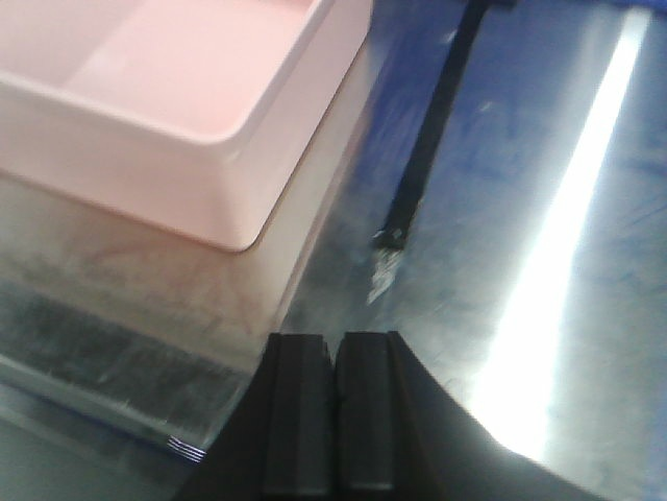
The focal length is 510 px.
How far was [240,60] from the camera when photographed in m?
0.395

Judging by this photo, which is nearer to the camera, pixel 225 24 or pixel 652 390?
pixel 652 390

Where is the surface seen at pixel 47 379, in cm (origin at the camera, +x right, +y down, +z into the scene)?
(-14.0, 7.1, 25.4)

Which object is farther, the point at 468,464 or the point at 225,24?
the point at 225,24

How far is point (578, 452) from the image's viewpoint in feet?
0.807

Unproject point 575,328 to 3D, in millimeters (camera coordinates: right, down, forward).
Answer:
(131, 51, 281)

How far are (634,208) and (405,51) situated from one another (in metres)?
0.204

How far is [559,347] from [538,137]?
0.156 metres

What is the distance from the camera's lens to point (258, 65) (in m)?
0.391

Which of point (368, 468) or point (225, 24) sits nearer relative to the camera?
point (368, 468)

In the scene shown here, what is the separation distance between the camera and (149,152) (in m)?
0.254

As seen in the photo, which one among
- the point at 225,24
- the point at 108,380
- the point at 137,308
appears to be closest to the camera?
the point at 108,380

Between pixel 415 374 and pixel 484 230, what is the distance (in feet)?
0.777

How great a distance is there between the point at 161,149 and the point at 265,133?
52mm

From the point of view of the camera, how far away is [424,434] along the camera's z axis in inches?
3.01

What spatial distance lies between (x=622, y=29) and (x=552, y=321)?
289mm

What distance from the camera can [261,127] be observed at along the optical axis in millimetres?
255

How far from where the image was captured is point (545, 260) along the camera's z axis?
305 millimetres

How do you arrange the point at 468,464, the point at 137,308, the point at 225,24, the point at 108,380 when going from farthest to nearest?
the point at 225,24 → the point at 137,308 → the point at 108,380 → the point at 468,464

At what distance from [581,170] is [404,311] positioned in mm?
162

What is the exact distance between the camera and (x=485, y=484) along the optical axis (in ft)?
0.212

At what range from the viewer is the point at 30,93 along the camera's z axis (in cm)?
25.1

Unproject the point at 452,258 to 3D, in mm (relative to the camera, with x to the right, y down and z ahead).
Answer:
(70, 15, 304)
